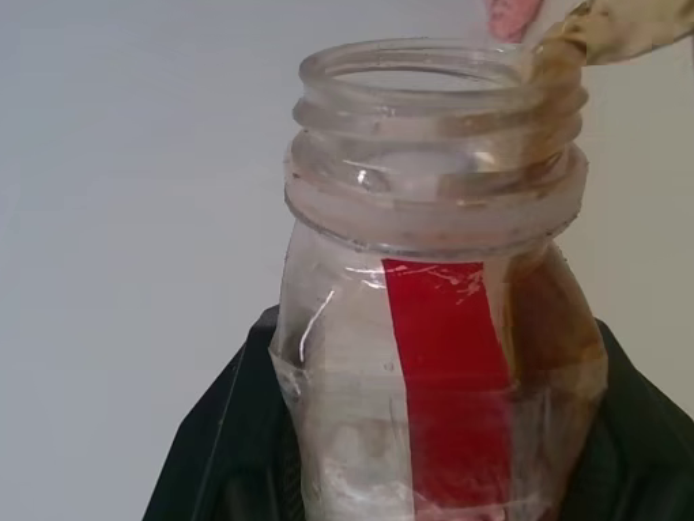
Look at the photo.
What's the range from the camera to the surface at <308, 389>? 0.067 metres
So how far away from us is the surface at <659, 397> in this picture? 0.066 metres
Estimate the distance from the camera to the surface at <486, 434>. 0.062 metres
